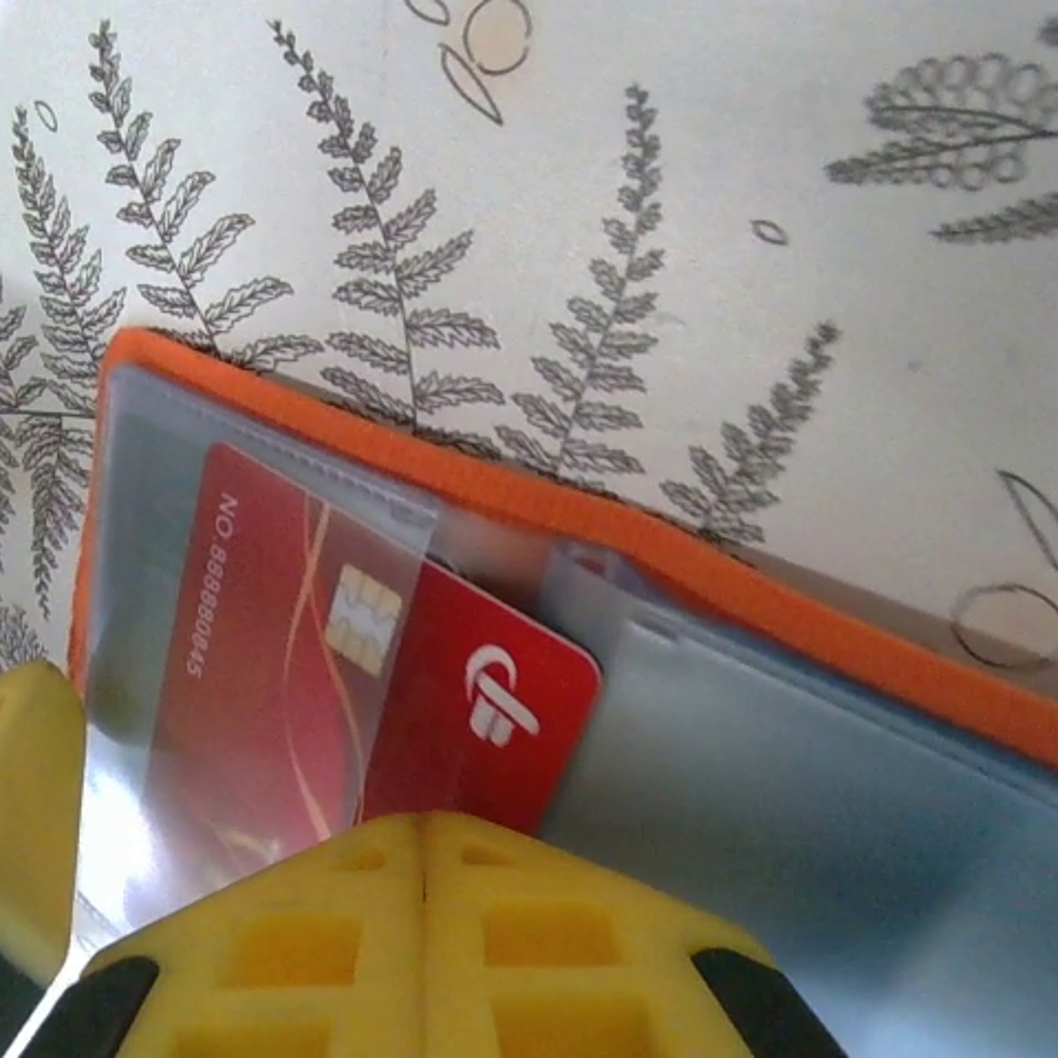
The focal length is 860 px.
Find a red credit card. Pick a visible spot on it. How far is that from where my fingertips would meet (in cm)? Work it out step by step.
Where the fingertips would meet: at (423, 856), depth ≈ 9.3 cm
Red credit card: at (490, 699), depth ≈ 9.0 cm
Forward = object depth − fingertip depth = 9.0 − 9.3 = -0.3 cm
Right of the fingertips ≈ 0.7 cm
Down from the fingertips ≈ -1.8 cm
Straight-line distance = √(forward² + right² + down²) = √((-0.3)² + 0.7² + (-1.8)²) = 2.0 cm
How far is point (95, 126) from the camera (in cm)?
11.4
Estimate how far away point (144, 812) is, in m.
0.13
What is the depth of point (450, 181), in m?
0.09
